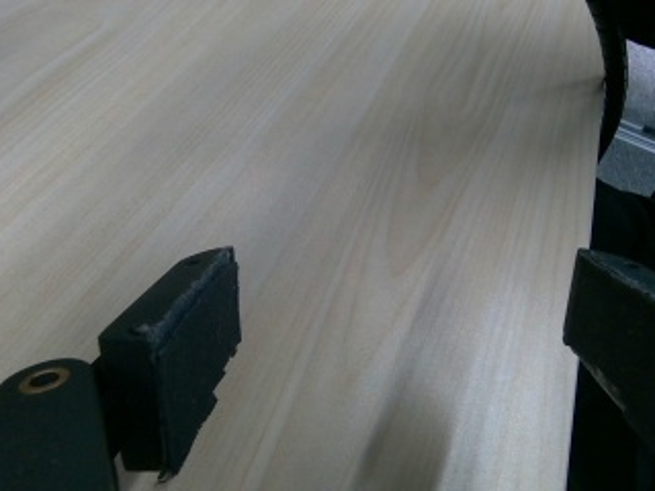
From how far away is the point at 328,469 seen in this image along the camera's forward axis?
0.397 ft

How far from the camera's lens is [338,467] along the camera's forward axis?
0.399ft

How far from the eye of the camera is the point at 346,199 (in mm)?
169

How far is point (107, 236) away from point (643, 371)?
15.1 cm

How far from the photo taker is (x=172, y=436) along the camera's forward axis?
2.72 inches

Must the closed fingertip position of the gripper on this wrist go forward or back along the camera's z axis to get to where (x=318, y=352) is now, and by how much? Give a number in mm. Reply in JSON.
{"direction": "forward", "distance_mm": 25}

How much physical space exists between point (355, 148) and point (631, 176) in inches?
43.08

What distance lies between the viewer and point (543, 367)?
141mm

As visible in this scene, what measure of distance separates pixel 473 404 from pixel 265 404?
6.3cm

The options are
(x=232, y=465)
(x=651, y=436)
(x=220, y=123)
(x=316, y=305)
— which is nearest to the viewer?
(x=651, y=436)

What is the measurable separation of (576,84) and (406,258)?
151mm

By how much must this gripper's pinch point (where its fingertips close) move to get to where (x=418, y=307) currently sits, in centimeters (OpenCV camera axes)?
(1.2, 1.4, 3.6)

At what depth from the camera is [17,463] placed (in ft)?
0.166

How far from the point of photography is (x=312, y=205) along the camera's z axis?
0.166 meters

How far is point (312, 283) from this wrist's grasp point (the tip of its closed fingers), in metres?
0.045

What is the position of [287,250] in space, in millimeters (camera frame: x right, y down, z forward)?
(-13, 2, 155)

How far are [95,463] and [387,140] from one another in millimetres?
161

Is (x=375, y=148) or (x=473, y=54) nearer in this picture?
(x=375, y=148)

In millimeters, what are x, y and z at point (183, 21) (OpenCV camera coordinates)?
(-67, -105, 213)

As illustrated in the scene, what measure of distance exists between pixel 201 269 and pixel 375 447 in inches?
2.97

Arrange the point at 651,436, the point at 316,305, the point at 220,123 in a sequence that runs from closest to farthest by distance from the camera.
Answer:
the point at 651,436, the point at 316,305, the point at 220,123

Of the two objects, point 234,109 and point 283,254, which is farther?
point 234,109

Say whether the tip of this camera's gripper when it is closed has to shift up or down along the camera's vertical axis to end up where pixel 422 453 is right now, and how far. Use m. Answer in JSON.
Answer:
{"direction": "down", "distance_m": 0.052}

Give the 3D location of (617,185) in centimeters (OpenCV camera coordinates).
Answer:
(67.9, -14.2, 98.3)

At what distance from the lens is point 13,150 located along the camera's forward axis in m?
0.165

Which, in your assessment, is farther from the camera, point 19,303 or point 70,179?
point 70,179

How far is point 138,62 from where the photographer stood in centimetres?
19.5
